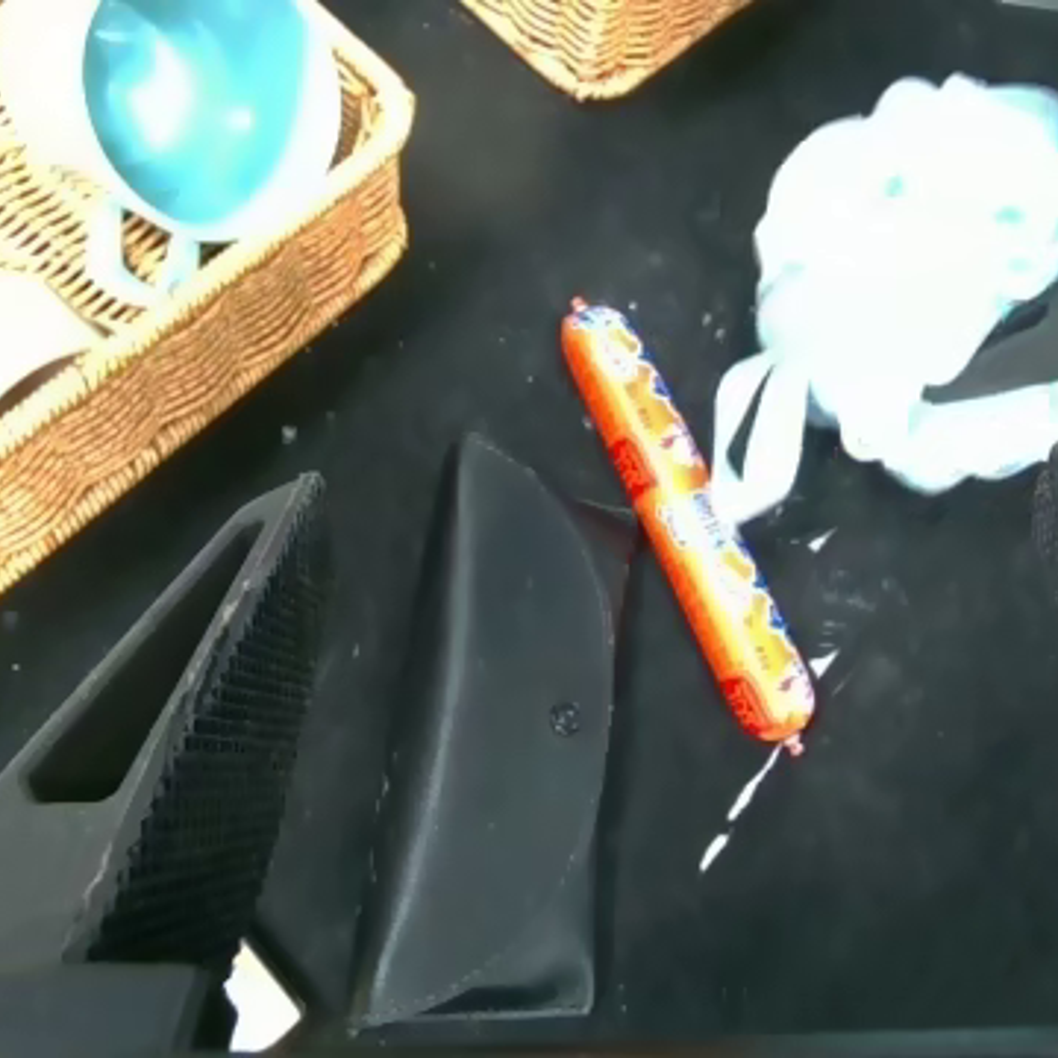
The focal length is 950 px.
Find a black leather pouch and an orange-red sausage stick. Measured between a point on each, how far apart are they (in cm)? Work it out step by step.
Black leather pouch: pixel (480, 900), depth ≈ 25.8 cm
Orange-red sausage stick: pixel (733, 615), depth ≈ 30.6 cm
Difference across the image ≈ 10.5 cm
Depth difference = 30.6 - 25.8 = 4.8 cm
Distance = sqrt(difference across the image^2 + depth difference^2) = sqrt(10.5^2 + 4.8^2) = 11.5 cm
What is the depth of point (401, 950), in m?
0.247
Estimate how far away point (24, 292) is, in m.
0.268
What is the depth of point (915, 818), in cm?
31.6
